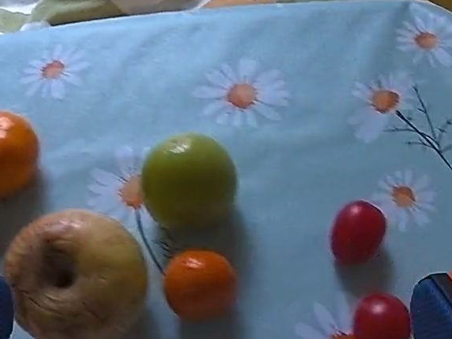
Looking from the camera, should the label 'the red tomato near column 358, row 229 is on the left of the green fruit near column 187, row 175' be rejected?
Yes
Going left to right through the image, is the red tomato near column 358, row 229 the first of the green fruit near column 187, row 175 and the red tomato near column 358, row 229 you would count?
No
